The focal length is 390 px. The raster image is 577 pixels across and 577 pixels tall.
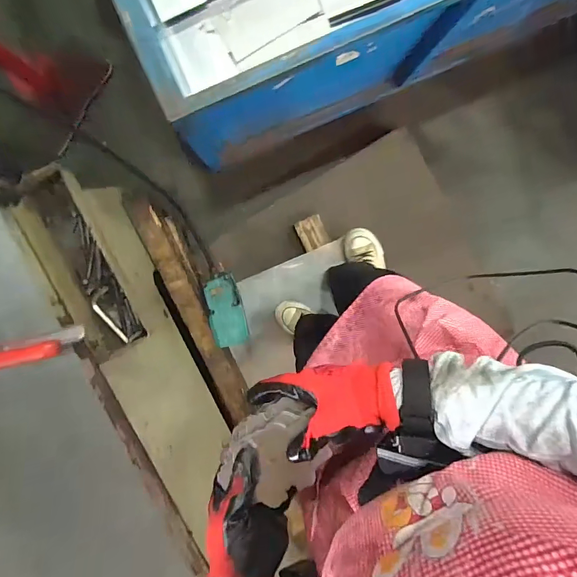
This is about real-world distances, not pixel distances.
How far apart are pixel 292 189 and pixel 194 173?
370 millimetres

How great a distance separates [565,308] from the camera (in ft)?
3.866

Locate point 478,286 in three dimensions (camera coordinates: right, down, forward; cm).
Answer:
(64.2, -0.7, 131.8)

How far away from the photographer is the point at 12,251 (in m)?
0.390

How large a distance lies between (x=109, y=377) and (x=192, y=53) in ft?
2.738

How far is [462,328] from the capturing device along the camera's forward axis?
51.8 centimetres

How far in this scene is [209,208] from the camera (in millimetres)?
1501

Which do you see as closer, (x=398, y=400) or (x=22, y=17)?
(x=398, y=400)

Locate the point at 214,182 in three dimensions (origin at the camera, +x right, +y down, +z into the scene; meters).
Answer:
(-0.279, -0.400, 1.450)

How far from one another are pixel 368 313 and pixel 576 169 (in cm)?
147.7

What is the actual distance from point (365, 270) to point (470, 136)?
718mm

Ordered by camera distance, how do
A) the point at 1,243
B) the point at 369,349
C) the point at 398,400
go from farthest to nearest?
the point at 369,349, the point at 1,243, the point at 398,400

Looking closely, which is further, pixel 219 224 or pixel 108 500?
pixel 219 224

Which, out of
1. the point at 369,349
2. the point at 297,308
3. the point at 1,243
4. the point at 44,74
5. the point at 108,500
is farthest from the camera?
the point at 44,74

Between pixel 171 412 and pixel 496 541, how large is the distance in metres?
0.755

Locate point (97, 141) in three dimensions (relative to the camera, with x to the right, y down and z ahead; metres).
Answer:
(-0.631, -0.488, 1.268)

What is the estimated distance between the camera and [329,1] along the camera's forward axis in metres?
0.993

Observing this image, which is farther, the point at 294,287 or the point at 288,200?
the point at 288,200

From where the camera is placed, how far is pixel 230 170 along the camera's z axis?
55.36 inches

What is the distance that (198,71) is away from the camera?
1001 mm

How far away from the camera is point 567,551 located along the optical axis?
0.165m

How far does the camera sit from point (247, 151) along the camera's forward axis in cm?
137.9

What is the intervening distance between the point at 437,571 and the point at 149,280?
974mm
